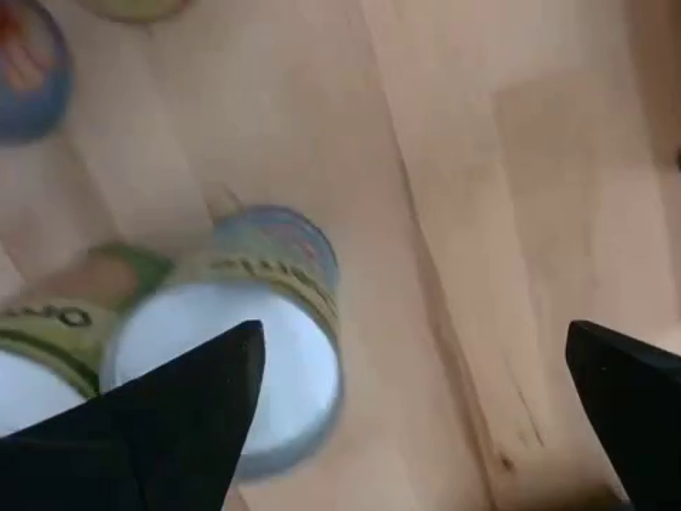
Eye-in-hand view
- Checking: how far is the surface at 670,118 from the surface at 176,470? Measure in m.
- They're about 0.249 metres apart.
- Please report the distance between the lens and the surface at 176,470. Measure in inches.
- Estimated at 2.8 inches.
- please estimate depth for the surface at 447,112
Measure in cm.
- 20.6 centimetres from the camera.
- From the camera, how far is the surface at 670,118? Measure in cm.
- Its depth is about 20.7 centimetres.
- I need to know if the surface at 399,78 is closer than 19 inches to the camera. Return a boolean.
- True
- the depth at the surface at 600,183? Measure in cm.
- That's 21.6 centimetres.
